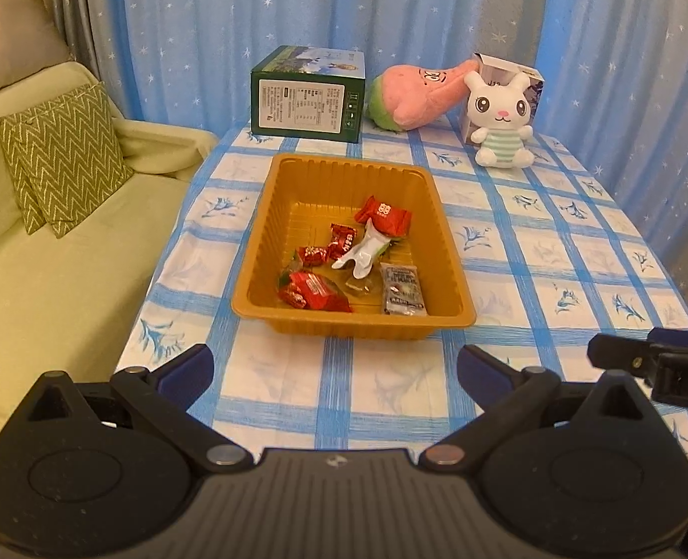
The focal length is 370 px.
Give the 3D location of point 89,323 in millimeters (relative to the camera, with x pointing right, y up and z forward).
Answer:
(-588, -111, 720)

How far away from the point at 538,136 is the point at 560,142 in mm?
71

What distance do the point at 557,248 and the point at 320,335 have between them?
39.5 centimetres

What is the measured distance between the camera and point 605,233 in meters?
0.553

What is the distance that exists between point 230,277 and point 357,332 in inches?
6.35

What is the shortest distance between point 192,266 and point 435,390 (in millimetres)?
300

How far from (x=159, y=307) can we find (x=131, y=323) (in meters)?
0.570

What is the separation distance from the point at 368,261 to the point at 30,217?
110.2 centimetres

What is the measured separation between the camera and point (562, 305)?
0.434m

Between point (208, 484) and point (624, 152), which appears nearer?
point (208, 484)

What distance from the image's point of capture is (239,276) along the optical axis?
330mm

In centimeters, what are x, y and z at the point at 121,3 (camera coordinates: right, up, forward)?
(-77.7, 95.0, 85.5)

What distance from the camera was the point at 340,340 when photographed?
0.373 metres

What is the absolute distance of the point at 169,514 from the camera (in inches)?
1.73

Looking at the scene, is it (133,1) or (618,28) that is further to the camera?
(133,1)

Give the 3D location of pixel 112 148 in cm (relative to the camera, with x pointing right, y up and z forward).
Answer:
(-76.1, 42.1, 100.1)

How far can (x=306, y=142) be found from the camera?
0.649 meters

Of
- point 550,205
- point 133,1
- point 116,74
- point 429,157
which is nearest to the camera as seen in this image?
point 550,205

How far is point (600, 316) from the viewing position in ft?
1.386

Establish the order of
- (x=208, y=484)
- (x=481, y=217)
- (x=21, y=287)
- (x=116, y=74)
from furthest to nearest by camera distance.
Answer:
(x=116, y=74) → (x=21, y=287) → (x=481, y=217) → (x=208, y=484)

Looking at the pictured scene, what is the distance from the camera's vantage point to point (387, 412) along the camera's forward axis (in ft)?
1.060

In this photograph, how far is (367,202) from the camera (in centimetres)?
49.2
